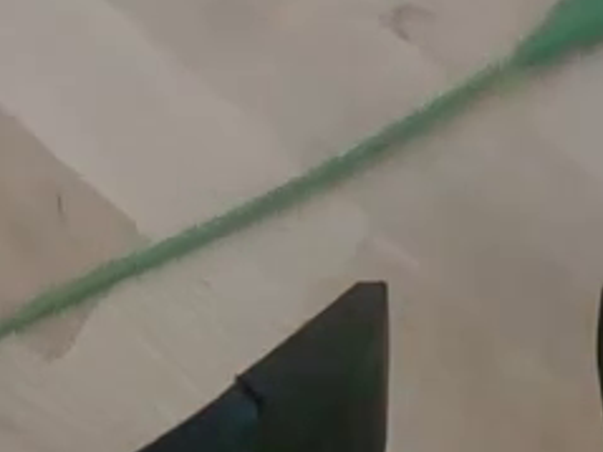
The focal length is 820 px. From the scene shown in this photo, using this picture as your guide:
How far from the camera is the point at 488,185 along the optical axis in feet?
0.76

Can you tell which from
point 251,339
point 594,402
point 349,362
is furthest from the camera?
point 251,339

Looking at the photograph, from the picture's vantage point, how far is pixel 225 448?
6.4 centimetres

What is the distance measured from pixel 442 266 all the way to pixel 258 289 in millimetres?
55

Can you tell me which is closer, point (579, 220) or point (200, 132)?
point (579, 220)

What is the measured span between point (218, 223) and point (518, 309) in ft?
0.30

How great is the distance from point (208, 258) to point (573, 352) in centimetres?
11.0

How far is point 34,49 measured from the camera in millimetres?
267

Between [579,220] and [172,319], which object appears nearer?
[579,220]

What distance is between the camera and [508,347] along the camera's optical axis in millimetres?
229

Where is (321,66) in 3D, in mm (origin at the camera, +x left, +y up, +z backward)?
(-7, 48, -244)

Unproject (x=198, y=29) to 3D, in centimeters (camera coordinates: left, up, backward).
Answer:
(3.1, 6.1, -25.4)

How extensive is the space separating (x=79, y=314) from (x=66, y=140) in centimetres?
5.3

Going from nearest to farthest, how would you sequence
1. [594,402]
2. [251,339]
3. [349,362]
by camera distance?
1. [349,362]
2. [594,402]
3. [251,339]

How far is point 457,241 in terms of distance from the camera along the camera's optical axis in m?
0.23

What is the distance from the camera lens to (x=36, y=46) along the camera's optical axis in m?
0.27

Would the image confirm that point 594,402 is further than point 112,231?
No

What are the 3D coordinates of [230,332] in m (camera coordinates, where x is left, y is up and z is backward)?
(0.020, -0.031, -0.248)

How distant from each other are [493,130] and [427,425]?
0.09 m

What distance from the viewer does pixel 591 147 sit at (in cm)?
22.5

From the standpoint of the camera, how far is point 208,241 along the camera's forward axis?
0.25m

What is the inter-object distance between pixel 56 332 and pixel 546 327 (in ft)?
0.48

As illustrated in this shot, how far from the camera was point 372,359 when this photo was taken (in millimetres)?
85
